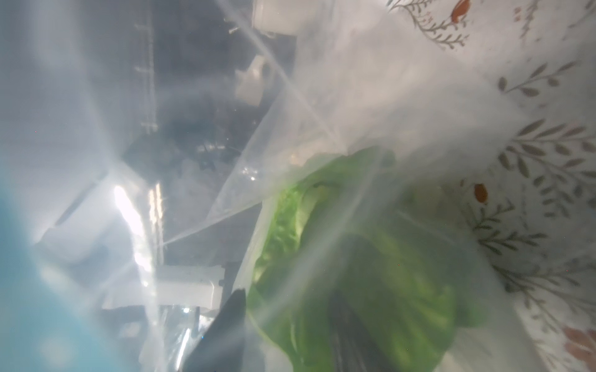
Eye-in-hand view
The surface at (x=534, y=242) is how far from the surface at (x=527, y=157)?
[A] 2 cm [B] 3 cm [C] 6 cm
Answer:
B
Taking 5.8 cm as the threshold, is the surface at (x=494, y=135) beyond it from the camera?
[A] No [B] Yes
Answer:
B
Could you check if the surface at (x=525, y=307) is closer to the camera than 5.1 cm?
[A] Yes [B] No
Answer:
B
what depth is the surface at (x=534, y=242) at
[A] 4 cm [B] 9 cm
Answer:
B
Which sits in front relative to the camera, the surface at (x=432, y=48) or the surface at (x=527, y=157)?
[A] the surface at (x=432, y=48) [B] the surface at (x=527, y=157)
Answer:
B
